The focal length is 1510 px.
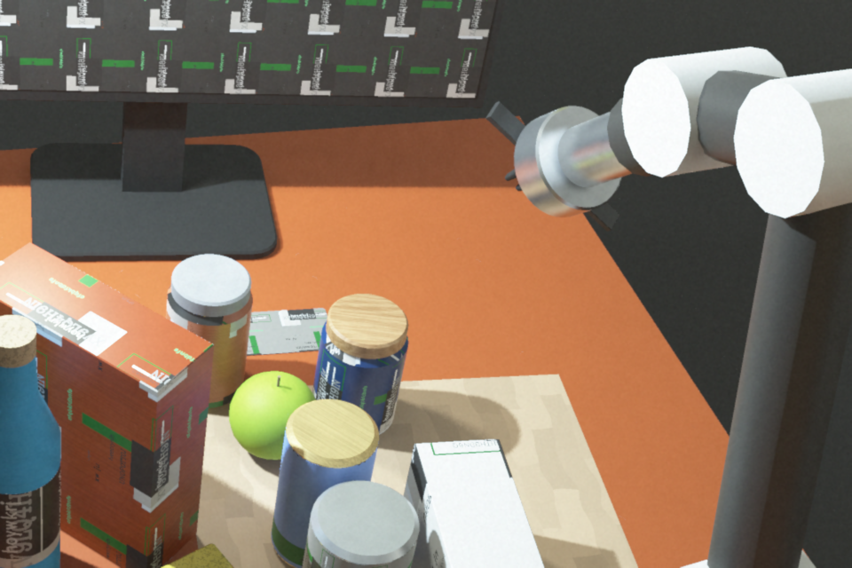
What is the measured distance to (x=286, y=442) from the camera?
1.055 meters

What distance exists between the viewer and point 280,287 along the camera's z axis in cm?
135.5

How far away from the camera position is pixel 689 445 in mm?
1282

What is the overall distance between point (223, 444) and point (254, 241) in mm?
248

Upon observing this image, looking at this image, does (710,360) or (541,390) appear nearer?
(541,390)

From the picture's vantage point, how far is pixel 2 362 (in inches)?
36.37

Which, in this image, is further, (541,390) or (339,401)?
(541,390)

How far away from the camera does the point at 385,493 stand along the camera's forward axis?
1.037 m

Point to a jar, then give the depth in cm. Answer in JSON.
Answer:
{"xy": [215, 316], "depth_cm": 115.7}

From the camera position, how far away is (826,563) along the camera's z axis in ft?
7.175

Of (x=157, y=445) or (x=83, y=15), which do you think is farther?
(x=83, y=15)

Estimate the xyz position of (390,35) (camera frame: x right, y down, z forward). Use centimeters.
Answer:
(-3.2, -22.1, 134.3)

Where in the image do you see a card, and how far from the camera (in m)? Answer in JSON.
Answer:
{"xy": [286, 331], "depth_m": 1.309}

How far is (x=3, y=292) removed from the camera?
1007mm

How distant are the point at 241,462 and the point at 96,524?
14.5 centimetres

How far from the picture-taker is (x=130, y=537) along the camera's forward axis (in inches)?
41.79

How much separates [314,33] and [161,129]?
169 mm

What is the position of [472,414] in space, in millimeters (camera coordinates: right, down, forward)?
(39, 109, 1269)

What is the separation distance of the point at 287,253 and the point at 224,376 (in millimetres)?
220
